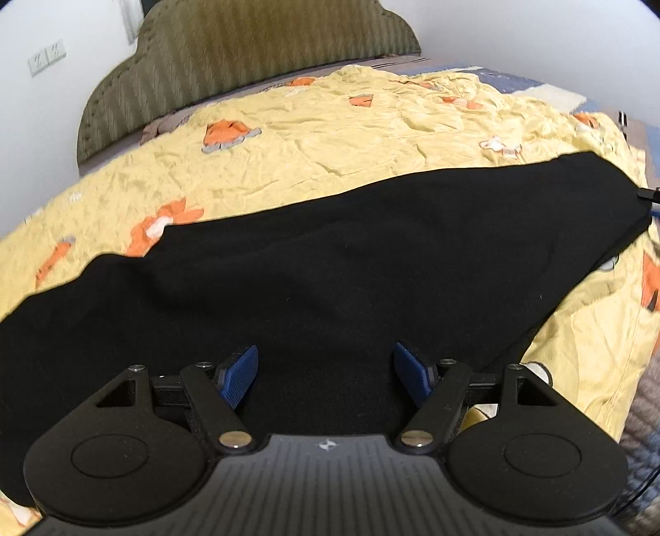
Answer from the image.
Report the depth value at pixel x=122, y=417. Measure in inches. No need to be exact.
2
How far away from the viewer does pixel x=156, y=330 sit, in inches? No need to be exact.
6
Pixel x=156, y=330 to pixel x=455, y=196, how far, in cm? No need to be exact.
23
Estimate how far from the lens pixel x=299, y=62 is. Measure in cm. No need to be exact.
130
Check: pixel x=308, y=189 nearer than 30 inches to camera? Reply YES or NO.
YES
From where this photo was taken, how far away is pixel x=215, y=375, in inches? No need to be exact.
4
